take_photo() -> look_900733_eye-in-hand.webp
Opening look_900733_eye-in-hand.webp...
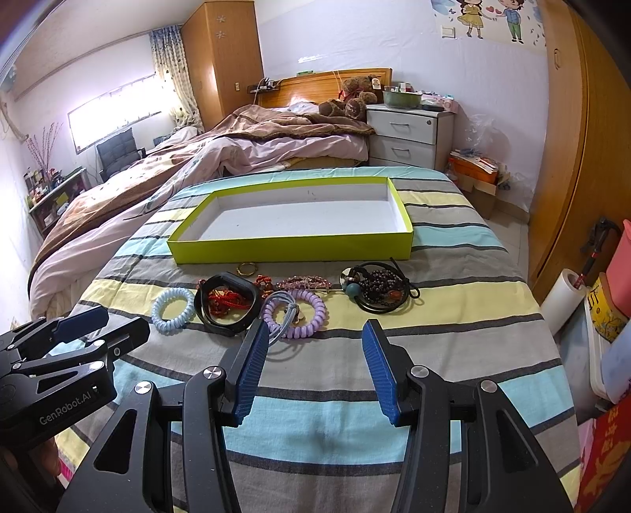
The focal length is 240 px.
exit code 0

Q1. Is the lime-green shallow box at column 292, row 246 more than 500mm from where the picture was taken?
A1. No

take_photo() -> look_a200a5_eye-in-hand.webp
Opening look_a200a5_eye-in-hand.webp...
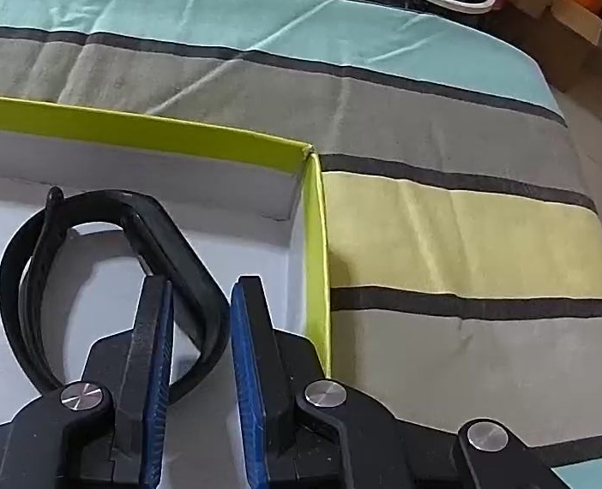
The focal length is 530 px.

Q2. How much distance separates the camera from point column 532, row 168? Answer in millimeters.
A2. Approximately 212mm

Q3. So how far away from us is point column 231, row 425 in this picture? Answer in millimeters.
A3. Approximately 133mm

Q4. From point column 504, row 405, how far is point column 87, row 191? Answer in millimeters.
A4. Approximately 143mm

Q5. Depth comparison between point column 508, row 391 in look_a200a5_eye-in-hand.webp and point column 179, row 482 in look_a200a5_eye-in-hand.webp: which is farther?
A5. Point column 508, row 391 in look_a200a5_eye-in-hand.webp

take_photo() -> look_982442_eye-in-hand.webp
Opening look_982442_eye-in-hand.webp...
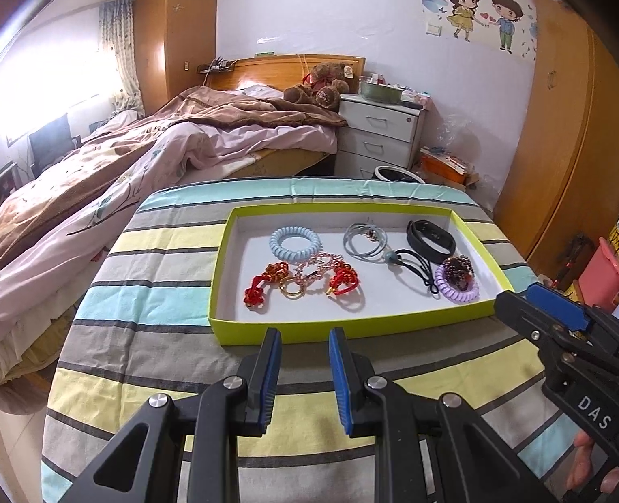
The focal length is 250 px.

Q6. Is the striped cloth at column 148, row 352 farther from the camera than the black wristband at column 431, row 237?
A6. No

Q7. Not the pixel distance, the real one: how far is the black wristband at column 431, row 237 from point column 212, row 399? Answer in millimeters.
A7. Approximately 296mm

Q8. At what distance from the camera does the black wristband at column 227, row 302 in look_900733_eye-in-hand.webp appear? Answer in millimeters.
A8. Approximately 203mm

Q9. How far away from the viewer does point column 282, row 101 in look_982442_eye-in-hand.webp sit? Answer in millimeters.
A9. Approximately 1144mm

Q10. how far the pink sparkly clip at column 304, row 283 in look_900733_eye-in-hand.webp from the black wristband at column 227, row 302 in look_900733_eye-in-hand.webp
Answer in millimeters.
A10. Approximately 71mm

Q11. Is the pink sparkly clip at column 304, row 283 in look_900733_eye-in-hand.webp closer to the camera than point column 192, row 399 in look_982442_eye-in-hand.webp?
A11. No

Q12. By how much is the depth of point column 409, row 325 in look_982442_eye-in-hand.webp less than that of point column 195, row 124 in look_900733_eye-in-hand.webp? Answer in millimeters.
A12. 2061mm

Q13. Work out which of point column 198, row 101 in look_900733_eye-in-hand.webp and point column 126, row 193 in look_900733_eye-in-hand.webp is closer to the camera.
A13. Point column 126, row 193 in look_900733_eye-in-hand.webp

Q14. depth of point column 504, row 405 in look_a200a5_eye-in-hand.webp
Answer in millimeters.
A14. Approximately 153mm

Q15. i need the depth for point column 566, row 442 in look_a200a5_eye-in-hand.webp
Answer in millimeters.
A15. Approximately 149mm

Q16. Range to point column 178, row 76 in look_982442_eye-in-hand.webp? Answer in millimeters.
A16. Approximately 1559mm

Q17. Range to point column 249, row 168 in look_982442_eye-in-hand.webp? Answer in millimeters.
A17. Approximately 819mm

